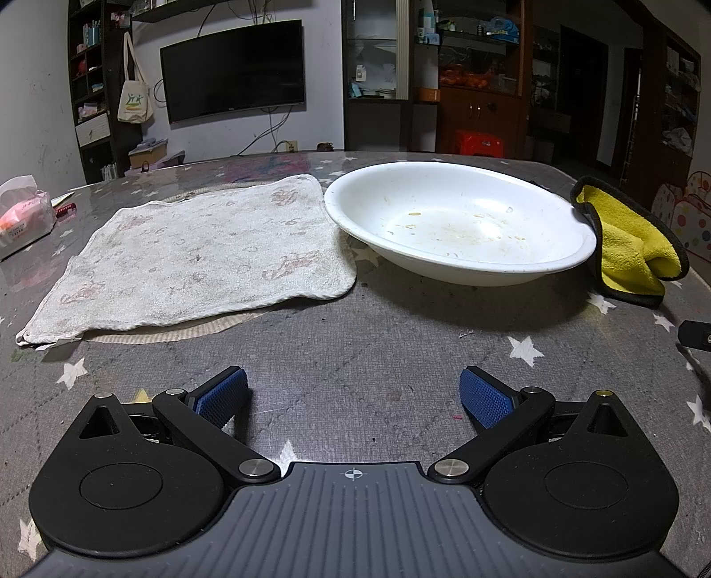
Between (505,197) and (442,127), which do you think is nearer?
(505,197)

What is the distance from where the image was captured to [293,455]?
0.419 ft

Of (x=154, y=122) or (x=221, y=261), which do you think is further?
(x=154, y=122)

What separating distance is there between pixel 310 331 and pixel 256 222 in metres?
0.176

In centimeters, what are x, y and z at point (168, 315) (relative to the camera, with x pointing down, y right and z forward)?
(1.7, -12.6, 20.1)

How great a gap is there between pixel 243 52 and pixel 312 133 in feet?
2.629

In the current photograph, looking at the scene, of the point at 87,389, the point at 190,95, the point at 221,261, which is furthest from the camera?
the point at 190,95

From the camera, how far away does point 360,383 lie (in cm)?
16.2

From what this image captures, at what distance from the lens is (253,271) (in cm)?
24.8

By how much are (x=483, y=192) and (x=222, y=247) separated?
26.9 cm

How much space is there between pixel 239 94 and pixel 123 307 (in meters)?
2.291

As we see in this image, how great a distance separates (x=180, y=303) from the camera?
21.6cm

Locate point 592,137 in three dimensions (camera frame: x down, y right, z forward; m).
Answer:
(-2.216, 3.427, 3.465)

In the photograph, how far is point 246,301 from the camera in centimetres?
21.2

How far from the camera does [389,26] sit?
4.898 feet

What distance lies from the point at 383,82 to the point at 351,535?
2.094 meters

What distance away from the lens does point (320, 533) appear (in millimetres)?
44

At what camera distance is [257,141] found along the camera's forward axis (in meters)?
2.182

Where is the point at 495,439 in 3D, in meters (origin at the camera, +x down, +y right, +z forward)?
(0.035, 0.034, 0.068)

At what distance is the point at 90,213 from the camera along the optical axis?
0.402 metres

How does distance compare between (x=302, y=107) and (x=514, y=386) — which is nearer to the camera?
(x=514, y=386)

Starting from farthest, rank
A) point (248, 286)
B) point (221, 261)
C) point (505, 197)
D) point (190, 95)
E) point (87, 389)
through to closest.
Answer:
1. point (190, 95)
2. point (505, 197)
3. point (221, 261)
4. point (248, 286)
5. point (87, 389)

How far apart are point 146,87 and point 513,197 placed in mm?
2662
